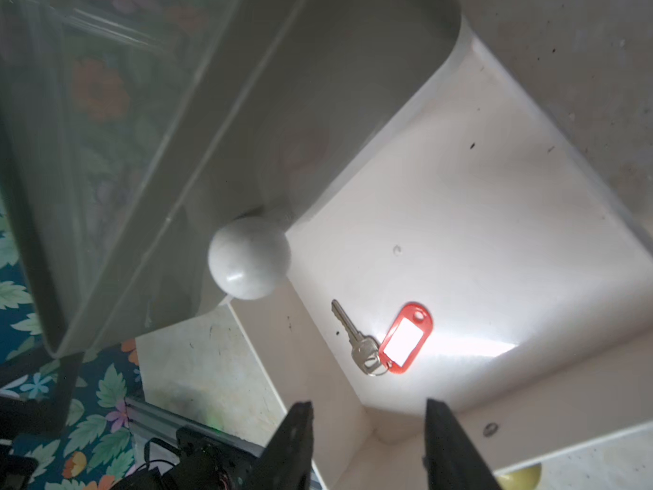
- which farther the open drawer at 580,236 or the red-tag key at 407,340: The red-tag key
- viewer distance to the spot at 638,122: 17.1 centimeters
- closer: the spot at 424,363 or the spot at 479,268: The spot at 479,268
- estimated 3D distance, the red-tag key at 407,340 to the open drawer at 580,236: 10.8 centimeters
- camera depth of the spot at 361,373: 22.5 centimeters
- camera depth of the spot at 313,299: 24.0 centimeters
